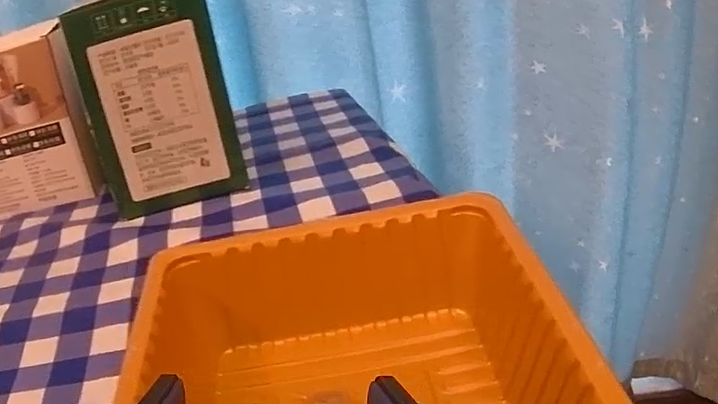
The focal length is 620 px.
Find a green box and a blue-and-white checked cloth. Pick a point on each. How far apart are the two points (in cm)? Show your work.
Green box: at (143, 46), depth ≈ 49.3 cm
Blue-and-white checked cloth: at (1, 324), depth ≈ 45.0 cm
Difference across the image ≈ 25.3 cm
Depth difference = 49.3 - 45.0 = 4.3 cm
Distance = √(difference across the image² + depth difference²) = √(25.3² + 4.3²) = 25.7 cm
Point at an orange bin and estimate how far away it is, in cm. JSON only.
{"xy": [434, 295], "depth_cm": 36.7}
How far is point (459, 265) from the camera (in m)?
0.359
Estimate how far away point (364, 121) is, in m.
0.664
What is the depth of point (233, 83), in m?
0.830
